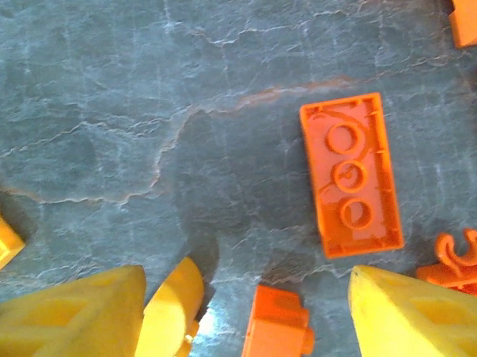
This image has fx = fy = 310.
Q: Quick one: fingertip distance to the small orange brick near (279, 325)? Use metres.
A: Around 0.031m to the small orange brick near (279, 325).
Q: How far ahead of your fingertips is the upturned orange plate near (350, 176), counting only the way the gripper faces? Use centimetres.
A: Looks like 4.6cm.
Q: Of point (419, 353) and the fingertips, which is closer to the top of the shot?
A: The fingertips are nearer the top of the shot than point (419, 353).
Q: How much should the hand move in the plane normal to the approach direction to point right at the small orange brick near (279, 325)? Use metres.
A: You'd move 0.011m right and 0.028m down.
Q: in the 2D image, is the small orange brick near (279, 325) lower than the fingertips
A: Yes.
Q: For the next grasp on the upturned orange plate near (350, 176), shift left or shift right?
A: The answer is right.
